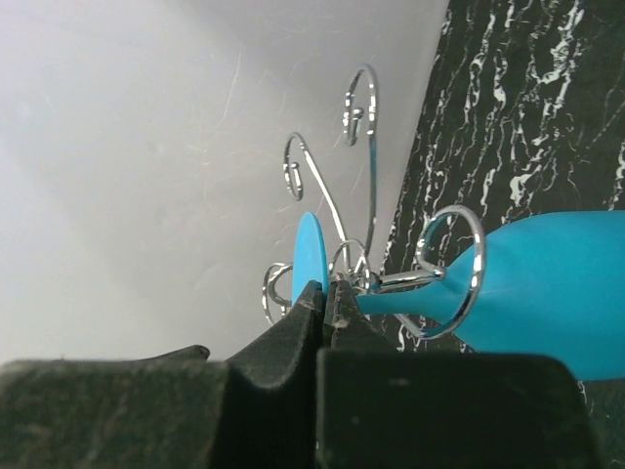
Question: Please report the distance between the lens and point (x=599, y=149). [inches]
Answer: About 16.9 inches.

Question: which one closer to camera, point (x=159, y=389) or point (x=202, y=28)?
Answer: Point (x=159, y=389).

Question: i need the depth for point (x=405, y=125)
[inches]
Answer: About 29.5 inches.

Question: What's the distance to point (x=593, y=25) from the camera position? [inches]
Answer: About 17.6 inches.

